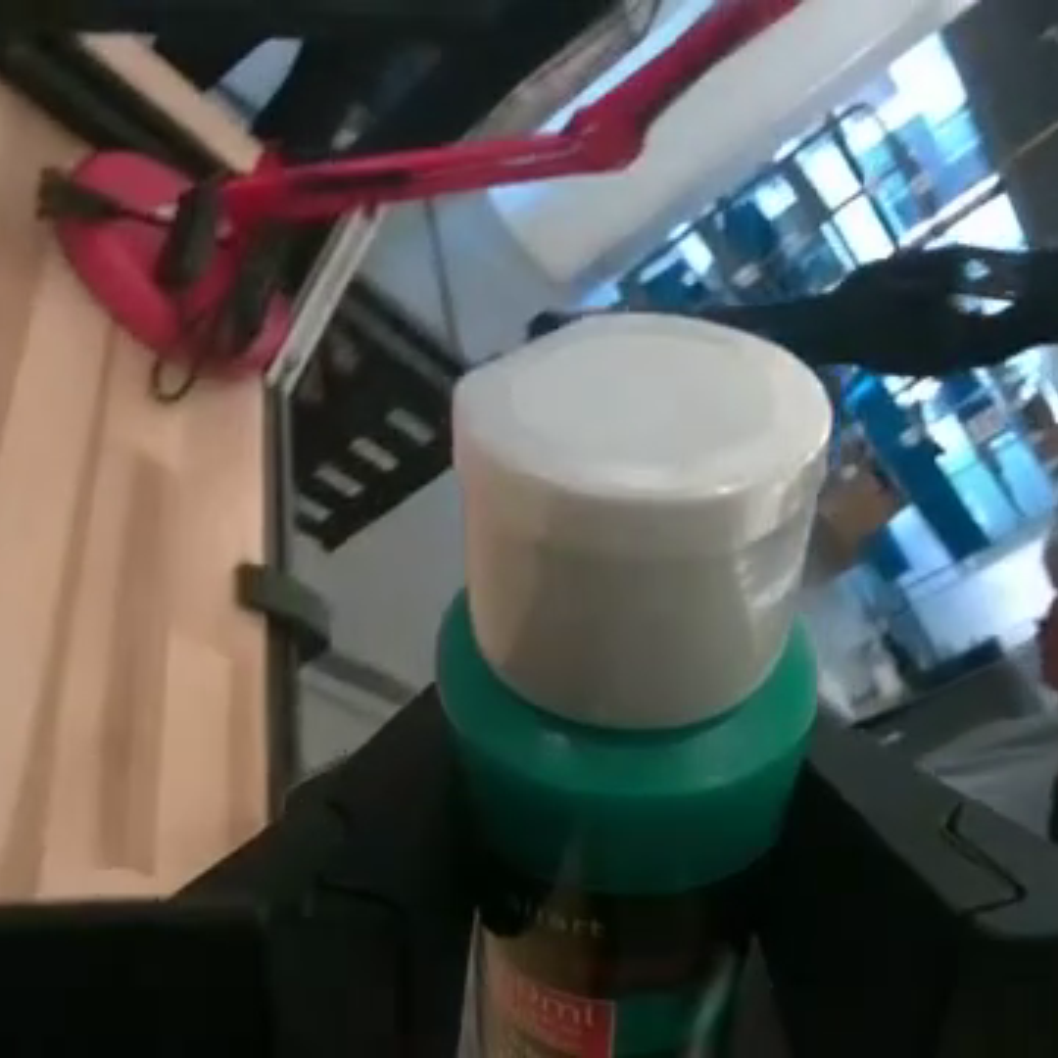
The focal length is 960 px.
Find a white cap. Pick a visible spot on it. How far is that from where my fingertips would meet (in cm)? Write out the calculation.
Where the fingertips would meet: pixel (629, 705), depth ~ 11.0 cm
White cap: pixel (642, 427), depth ~ 6.9 cm
Ahead = object depth - fingertip depth = 6.9 - 11.0 = -4.1 cm
Right of the fingertips ~ -0.3 cm
Down from the fingertips ~ -2.7 cm
Straight-line distance = sqrt(ahead**2 + right**2 + down**2) = sqrt((-4.1)**2 + (-0.3)**2 + (-2.7)**2) = 4.9 cm
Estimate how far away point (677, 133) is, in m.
4.360
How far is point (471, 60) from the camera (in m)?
0.584
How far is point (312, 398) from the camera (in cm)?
74.8
